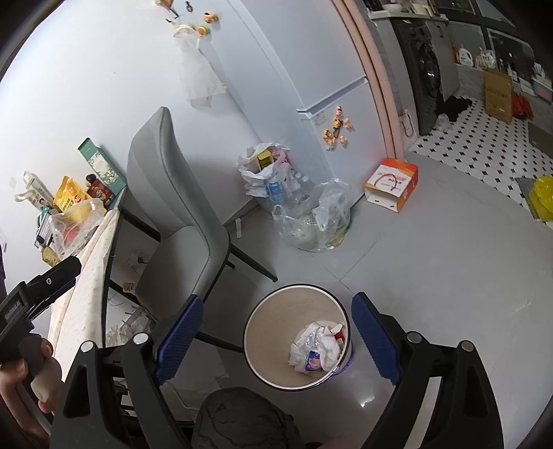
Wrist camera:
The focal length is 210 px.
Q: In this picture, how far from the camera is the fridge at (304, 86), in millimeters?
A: 614
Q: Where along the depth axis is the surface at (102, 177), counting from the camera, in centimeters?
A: 76.4
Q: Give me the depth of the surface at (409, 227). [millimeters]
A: 845
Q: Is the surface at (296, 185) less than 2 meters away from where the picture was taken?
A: yes
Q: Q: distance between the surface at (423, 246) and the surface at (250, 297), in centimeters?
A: 85.7
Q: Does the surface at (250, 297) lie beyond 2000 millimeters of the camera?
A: no
